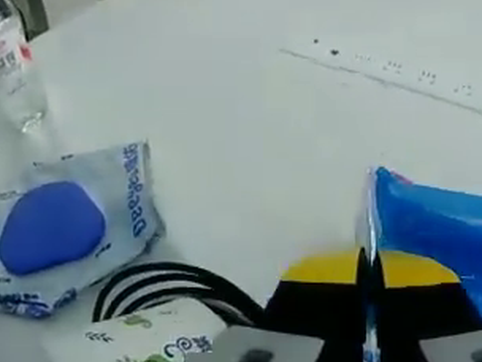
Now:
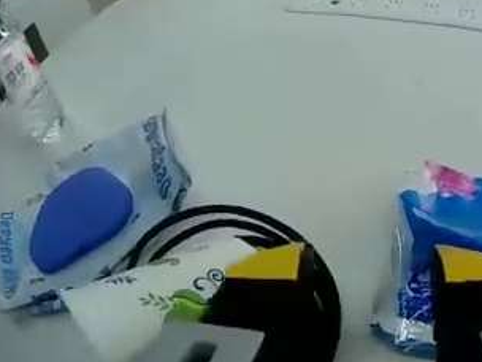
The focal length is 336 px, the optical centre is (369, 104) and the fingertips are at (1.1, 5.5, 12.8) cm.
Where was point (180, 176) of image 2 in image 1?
[155, 222]
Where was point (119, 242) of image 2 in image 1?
[89, 265]
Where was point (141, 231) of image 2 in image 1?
[112, 263]
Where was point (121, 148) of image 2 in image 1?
[99, 168]
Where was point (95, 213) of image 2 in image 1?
[67, 230]
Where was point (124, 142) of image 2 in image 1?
[103, 162]
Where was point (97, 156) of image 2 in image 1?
[74, 170]
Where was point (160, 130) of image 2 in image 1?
[140, 165]
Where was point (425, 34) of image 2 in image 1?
[417, 105]
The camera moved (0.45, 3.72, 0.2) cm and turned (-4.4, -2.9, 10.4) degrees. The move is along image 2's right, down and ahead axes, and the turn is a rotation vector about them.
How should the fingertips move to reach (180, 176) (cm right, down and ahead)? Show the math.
Match in image 1: (155, 222)
Lens distortion: too large to triangulate
Estimated depth ≈ 17.6 cm
Right of the camera ≈ -11.4 cm
Down from the camera ≈ 4.3 cm
From the fingertips = (right, down, depth) - fingertips = (-11.4, 4.3, 17.6) - (1.1, 5.5, 12.8) = (-12.5, -1.2, 4.8) cm
Between the fingers? no
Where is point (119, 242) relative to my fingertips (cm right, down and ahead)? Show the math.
Match in image 1: (89, 265)
Lens distortion: too large to triangulate
Estimated depth ≈ 15.7 cm
Right of the camera ≈ -16.1 cm
Down from the camera ≈ 8.8 cm
From the fingertips = (right, down, depth) - fingertips = (-16.1, 8.8, 15.7) - (1.1, 5.5, 12.8) = (-17.2, 3.3, 2.9) cm
Between the fingers? no
